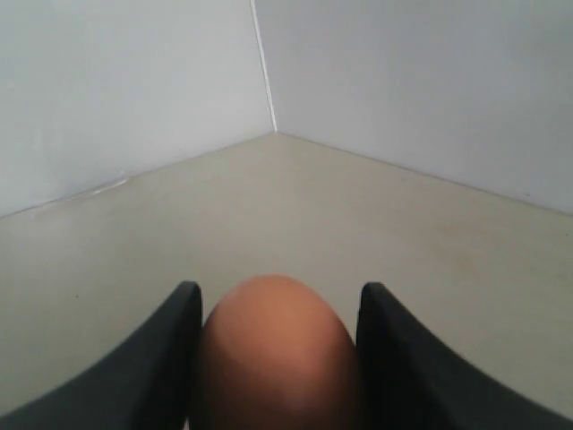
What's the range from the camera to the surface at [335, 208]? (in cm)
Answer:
39.2 cm.
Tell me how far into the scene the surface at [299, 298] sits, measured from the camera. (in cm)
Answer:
10.8 cm.
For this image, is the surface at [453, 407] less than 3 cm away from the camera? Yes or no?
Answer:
No.
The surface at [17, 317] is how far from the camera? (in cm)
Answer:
31.8 cm.
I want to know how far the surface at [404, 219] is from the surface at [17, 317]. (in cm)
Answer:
29.6 cm.
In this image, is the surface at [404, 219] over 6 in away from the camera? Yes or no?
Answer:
Yes.
